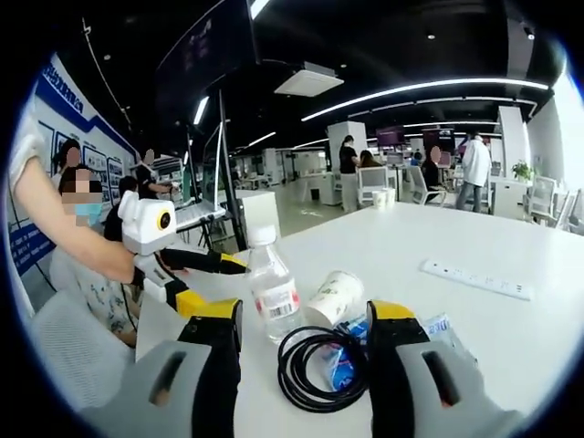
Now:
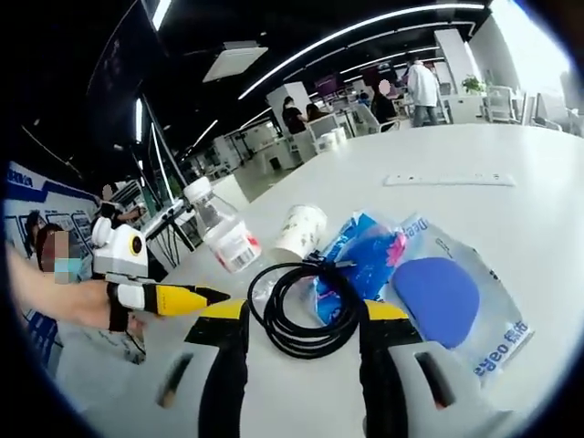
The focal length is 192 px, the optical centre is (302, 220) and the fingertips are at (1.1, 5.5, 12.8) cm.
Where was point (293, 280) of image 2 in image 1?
[320, 344]
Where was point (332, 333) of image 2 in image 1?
[338, 399]
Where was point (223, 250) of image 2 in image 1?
[265, 299]
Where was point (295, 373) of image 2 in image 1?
[295, 419]
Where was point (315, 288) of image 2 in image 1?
[337, 358]
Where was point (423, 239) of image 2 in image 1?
[440, 340]
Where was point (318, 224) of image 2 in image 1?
[354, 297]
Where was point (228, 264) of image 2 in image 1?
[265, 311]
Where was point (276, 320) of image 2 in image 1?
[295, 374]
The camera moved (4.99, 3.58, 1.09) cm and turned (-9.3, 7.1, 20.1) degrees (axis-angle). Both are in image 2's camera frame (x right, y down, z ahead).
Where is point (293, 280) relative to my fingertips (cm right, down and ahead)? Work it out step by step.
In image 1: (320, 344)
Lens distortion: too large to triangulate
Estimated depth ≈ 20.2 cm
Right of the camera ≈ -1.0 cm
Down from the camera ≈ 6.6 cm
Offset = (right, down, depth) - fingertips = (-1.0, 6.6, 20.2) - (1.1, 5.5, 12.8) = (-2.1, 1.1, 7.4) cm
Would the fingertips close on that exact spot? no
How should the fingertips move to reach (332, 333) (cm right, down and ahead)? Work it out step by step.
In image 1: (338, 399)
Lens distortion: too large to triangulate
Estimated depth ≈ 14.8 cm
Right of the camera ≈ 2.7 cm
Down from the camera ≈ 10.1 cm
Offset = (right, down, depth) - fingertips = (2.7, 10.1, 14.8) - (1.1, 5.5, 12.8) = (1.6, 4.6, 2.0) cm
Would the fingertips close on that exact spot? no
